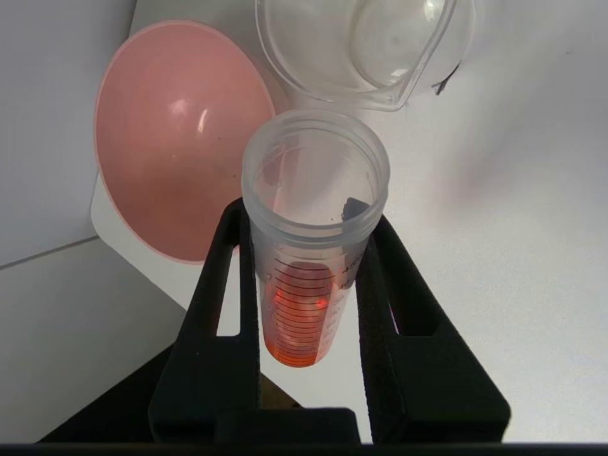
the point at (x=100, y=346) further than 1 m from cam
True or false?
False.
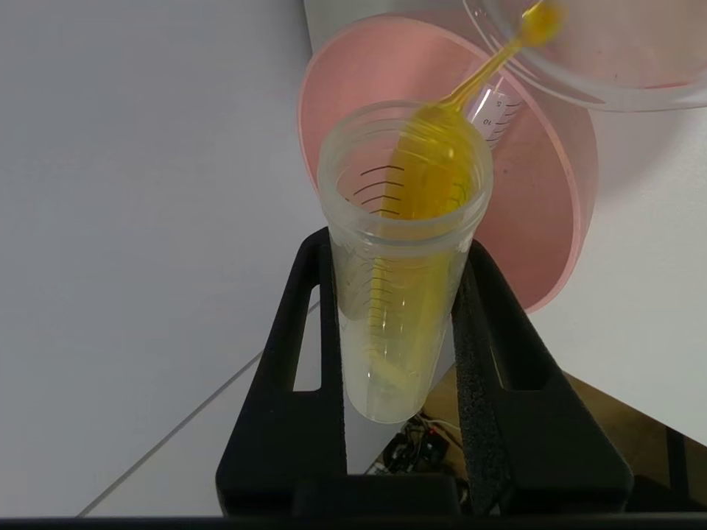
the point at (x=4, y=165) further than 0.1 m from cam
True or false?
True.
